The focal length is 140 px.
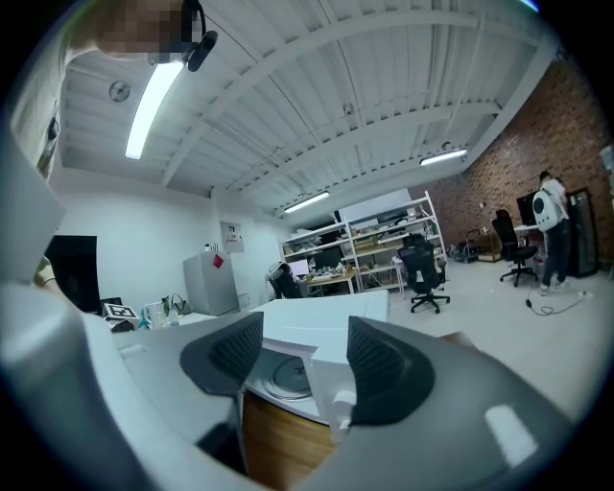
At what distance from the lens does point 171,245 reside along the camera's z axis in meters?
2.137

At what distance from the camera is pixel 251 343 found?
80 mm
